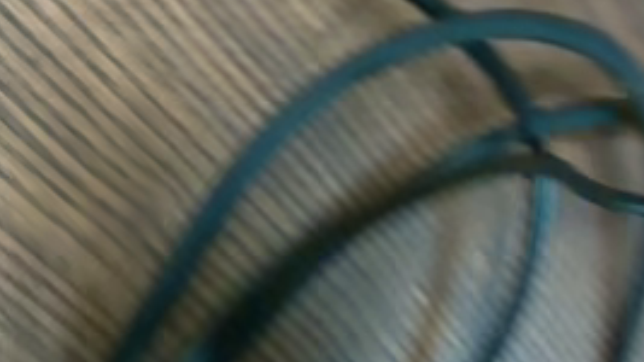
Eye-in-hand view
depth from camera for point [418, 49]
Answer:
13.5 cm
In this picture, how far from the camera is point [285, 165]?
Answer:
13.0 cm
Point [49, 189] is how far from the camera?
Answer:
11.4 cm
